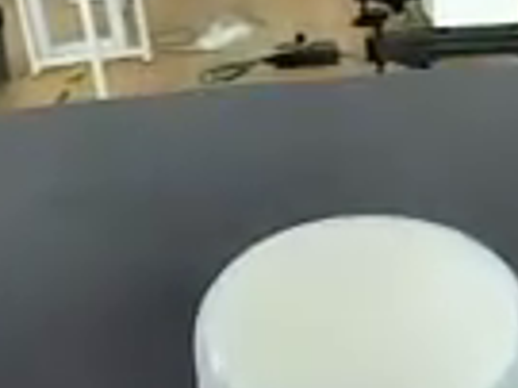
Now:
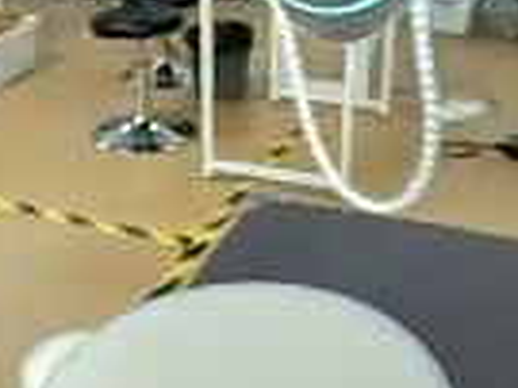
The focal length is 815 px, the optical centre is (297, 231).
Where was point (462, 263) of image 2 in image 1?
[94, 128]
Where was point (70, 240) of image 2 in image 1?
out of view
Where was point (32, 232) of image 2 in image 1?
out of view
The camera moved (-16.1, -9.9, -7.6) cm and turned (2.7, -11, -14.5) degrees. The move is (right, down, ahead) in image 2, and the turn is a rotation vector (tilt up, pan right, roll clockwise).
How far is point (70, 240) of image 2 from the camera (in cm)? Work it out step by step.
Same point in image 1: out of view, so can't triangulate
Estimated depth ≈ 219.0 cm
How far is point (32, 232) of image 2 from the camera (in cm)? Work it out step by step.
Same point in image 1: out of view, so can't triangulate
Estimated depth ≈ 221.4 cm
